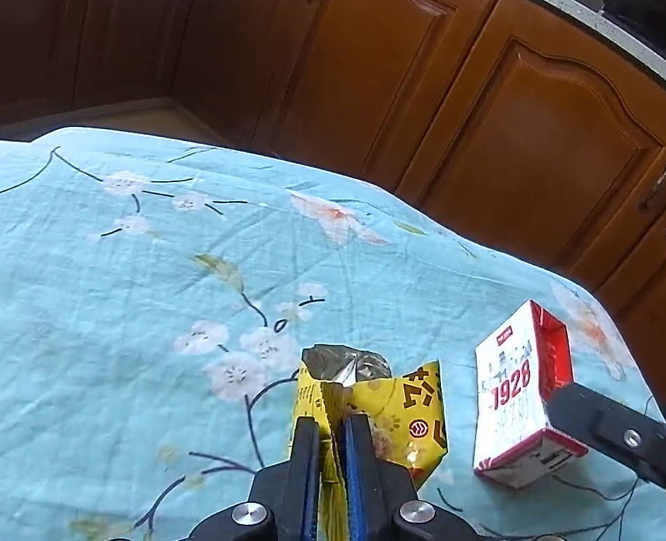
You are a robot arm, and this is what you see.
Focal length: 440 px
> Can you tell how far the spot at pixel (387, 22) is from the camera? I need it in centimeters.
80.9 cm
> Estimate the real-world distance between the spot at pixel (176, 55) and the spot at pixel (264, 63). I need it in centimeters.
38.1 cm
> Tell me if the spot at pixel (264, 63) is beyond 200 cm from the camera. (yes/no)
no
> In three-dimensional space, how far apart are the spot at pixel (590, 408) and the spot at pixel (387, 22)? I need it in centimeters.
89.2 cm
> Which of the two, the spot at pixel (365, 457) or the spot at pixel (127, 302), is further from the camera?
the spot at pixel (127, 302)
